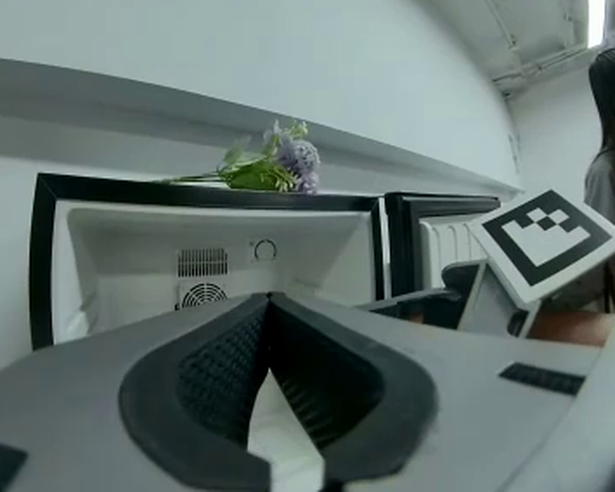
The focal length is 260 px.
- Please compute the straight-line distance between the surface at (182, 96) and the surface at (257, 310).
Options: 0.169 meters | 0.244 meters | 0.352 meters | 0.507 meters
- 0.507 meters
- Tell me if the surface at (182, 96) is farther away than the surface at (257, 310).
Options: No | Yes
- Yes
- Looking at this photo, what's the depth of the surface at (399, 28)?
Options: 2.123 meters | 1.053 meters
- 1.053 meters
- In three-dimensional space, how far apart are the surface at (399, 28) and the surface at (397, 42)?
Options: 0.272 meters | 0.153 meters
- 0.153 meters
- how far away is the surface at (428, 66) from the camera in this shot
Options: 1.235 meters | 0.687 meters | 2.222 meters | 0.382 meters
- 1.235 meters
- What's the range from the camera to the surface at (485, 61)?
Options: 2.431 meters | 4.553 meters
- 2.431 meters
- How far does the surface at (397, 42) lie from the point of view of this shot?
Options: 1.604 meters | 1.014 meters
- 1.014 meters
- Is the gap between the camera and the surface at (123, 293) smaller than 0.62 meters?
Options: Yes | No
- Yes
